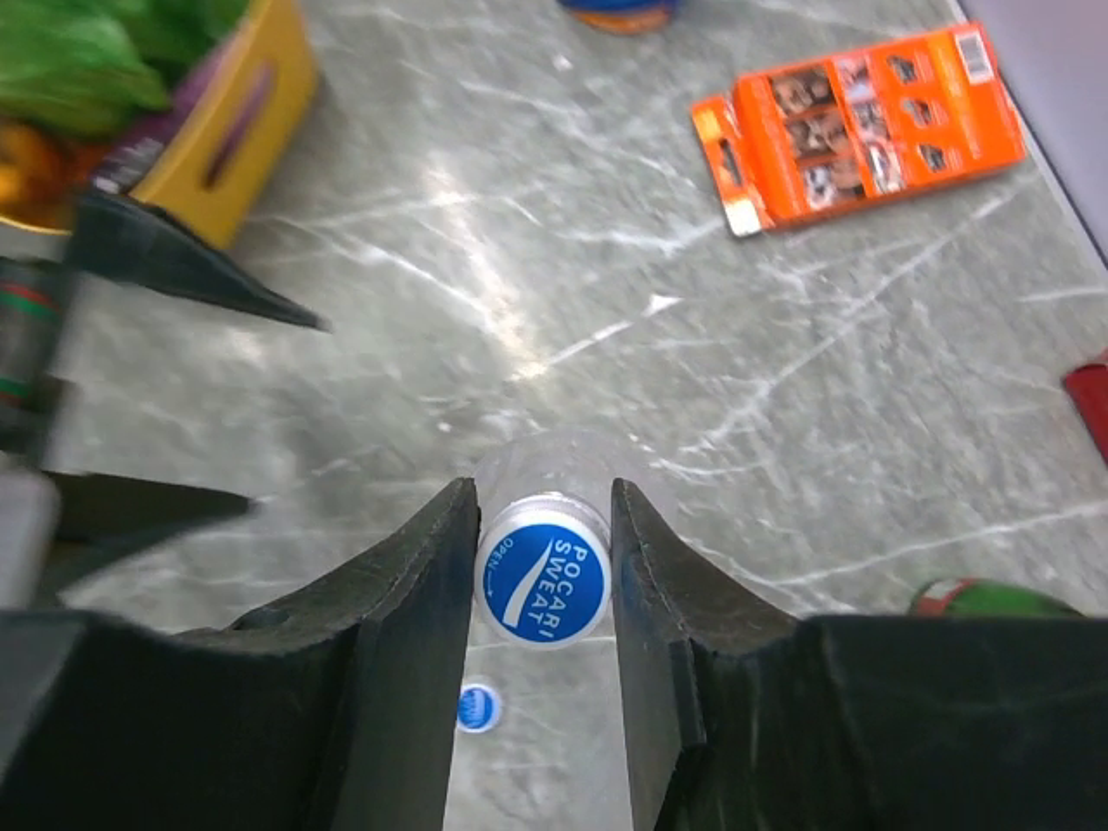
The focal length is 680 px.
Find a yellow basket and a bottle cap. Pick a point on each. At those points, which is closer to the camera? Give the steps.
Yellow basket: at (270, 64), depth ≈ 36.9 cm
Bottle cap: at (544, 570), depth ≈ 13.6 cm
Comparison: 13.6 < 36.9
Closer to the camera: bottle cap
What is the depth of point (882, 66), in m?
0.444
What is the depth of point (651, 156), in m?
0.457
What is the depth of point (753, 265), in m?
0.454
